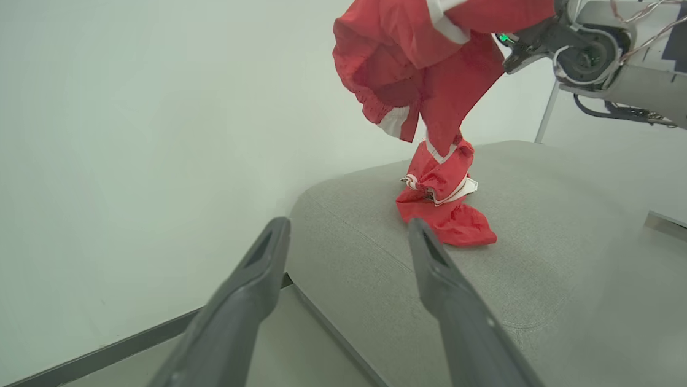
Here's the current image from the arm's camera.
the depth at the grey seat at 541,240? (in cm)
52.1 cm
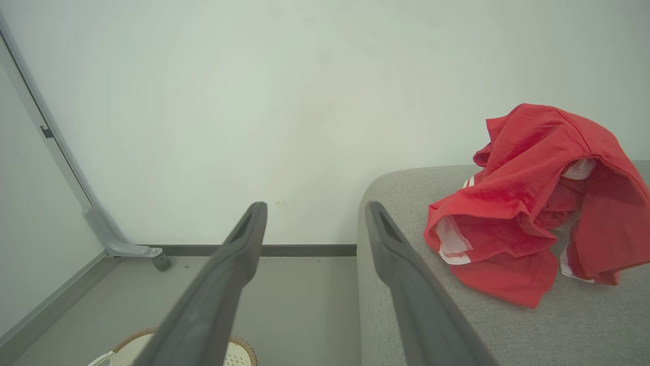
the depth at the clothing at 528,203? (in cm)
22.8 cm
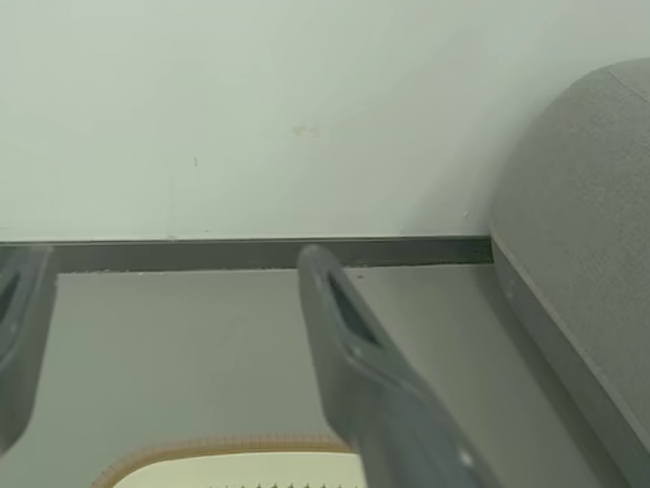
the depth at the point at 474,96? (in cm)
75.5 cm
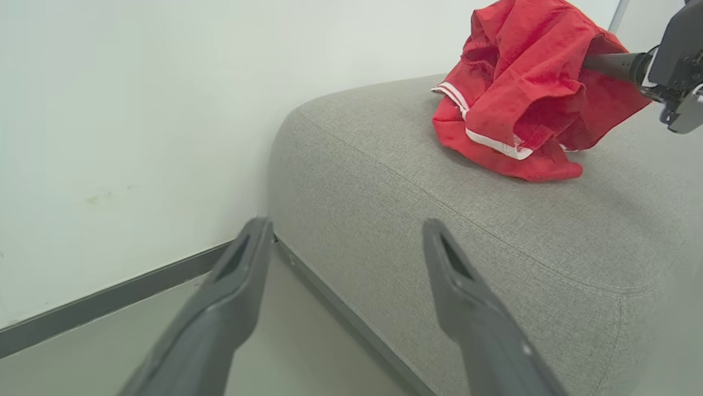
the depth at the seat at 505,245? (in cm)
36.9 cm
